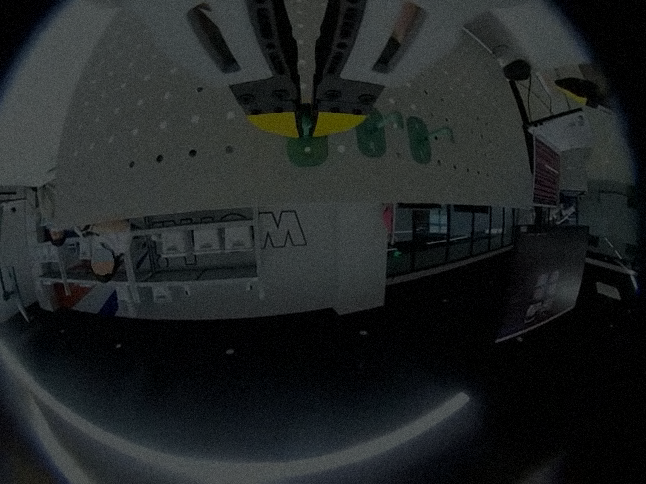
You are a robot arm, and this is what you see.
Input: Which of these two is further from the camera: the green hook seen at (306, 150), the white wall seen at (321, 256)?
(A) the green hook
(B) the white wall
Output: B
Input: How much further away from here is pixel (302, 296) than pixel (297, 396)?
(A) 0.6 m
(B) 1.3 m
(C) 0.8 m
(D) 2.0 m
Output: B
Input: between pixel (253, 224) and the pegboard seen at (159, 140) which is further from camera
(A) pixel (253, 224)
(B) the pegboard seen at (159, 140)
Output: A
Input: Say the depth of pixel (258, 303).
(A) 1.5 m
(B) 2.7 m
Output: B
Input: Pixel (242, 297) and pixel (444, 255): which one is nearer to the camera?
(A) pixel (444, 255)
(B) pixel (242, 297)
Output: B
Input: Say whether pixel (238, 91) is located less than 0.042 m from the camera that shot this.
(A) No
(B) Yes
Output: A
